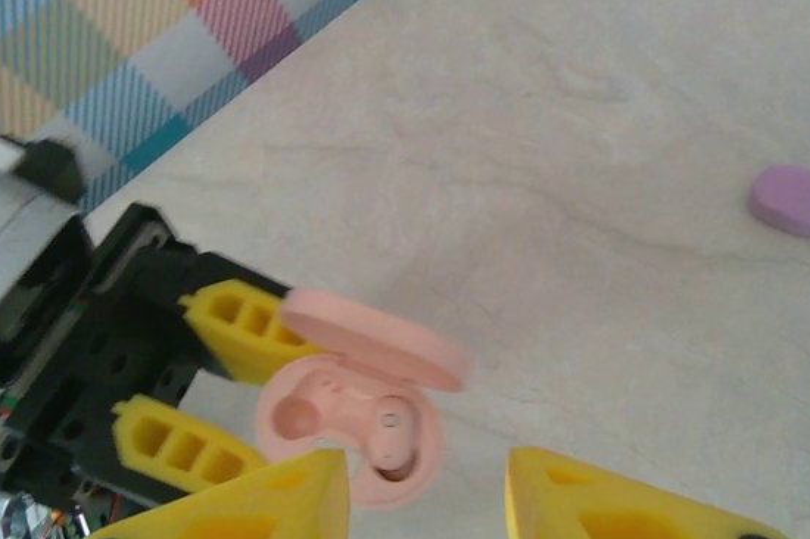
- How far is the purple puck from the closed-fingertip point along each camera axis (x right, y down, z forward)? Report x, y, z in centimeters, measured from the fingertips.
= (26.4, -7.7, 30.9)
